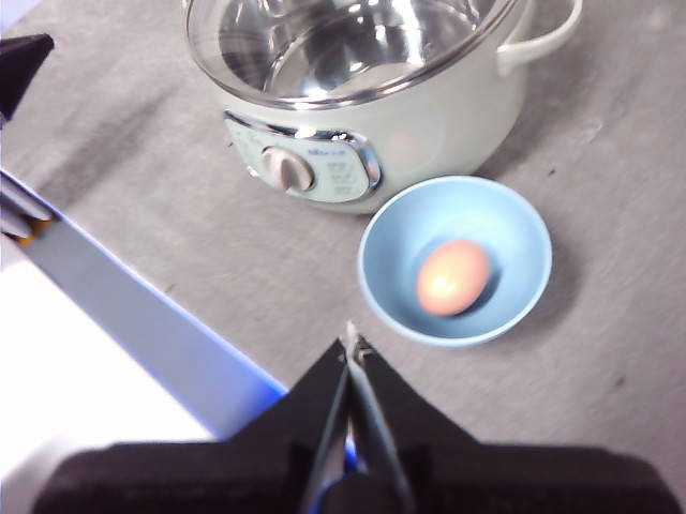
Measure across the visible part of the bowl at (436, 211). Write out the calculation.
Real span ≈ 12.1 cm
Edges: (358, 261), (551, 261)
Apparent span = 551 - 358 = 193 px
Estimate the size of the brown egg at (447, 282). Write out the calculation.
Real span ≈ 5.6 cm
Edges: (423, 307), (481, 249)
Apparent span = √((481 - 423)² + (307 - 249)²) = 82 px
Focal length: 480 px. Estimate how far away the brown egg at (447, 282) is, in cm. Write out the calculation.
Distance from the camera = focal length × real span / apparent span = 480 × 5.6 / 82 = 32.8 cm
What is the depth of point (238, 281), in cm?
40.4
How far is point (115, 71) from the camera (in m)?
0.585
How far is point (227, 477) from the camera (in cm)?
5.3
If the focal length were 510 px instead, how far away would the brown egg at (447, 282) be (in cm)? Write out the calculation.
Distance from the camera = focal length × real span / apparent span = 510 × 5.6 / 82 = 34.8 cm
